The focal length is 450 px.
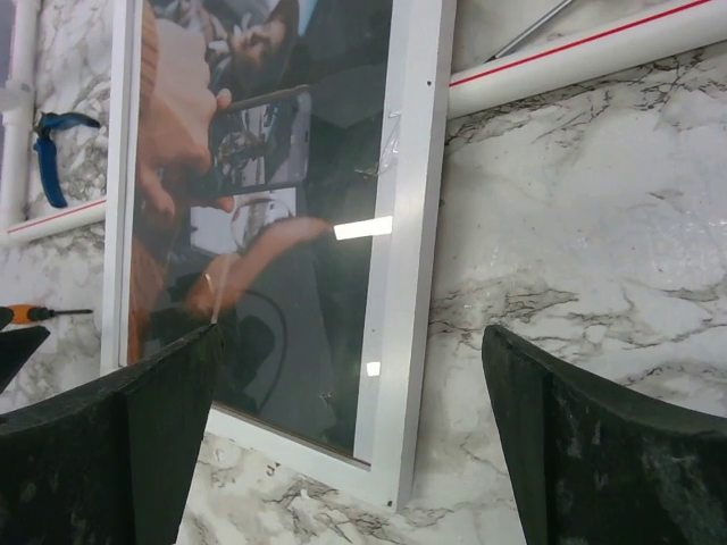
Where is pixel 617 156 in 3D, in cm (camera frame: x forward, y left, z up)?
(23.7, -13.4, 6.4)

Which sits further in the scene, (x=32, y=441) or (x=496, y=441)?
(x=496, y=441)

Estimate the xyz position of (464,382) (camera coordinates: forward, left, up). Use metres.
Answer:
(0.271, -0.059, -0.065)

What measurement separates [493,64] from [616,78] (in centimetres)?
6.6

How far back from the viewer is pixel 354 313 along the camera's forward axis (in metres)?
0.287

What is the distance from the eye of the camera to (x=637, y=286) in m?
0.227

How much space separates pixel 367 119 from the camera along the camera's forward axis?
280mm

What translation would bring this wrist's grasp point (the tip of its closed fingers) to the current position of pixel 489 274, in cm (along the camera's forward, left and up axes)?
(12.0, -7.9, 2.0)

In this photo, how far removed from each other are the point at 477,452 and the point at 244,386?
178mm

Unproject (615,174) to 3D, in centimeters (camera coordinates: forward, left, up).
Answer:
(23.7, -13.3, 5.4)

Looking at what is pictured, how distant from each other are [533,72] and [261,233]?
20.7 centimetres

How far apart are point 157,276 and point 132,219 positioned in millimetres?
66

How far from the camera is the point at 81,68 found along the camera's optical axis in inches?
22.82

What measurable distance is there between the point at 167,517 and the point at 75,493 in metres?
0.040

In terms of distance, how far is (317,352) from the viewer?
0.303 m

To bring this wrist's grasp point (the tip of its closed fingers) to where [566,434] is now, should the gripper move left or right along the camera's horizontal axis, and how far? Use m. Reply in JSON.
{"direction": "right", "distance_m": 0.045}

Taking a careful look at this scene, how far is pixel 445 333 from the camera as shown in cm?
28.0

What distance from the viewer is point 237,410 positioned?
0.345 metres

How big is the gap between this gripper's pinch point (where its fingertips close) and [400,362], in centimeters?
12.1

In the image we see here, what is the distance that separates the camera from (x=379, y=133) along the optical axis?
0.902 ft

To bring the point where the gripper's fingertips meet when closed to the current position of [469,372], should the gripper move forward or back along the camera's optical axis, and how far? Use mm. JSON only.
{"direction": "forward", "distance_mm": 121}

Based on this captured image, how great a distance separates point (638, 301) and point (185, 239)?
33.3 centimetres

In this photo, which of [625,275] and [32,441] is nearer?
[32,441]

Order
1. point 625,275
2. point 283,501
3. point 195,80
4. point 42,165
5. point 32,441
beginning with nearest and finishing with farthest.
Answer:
1. point 32,441
2. point 625,275
3. point 283,501
4. point 195,80
5. point 42,165

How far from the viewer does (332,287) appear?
29.6 cm

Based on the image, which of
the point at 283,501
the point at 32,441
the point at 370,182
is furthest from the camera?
the point at 283,501

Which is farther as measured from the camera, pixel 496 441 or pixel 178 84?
pixel 178 84
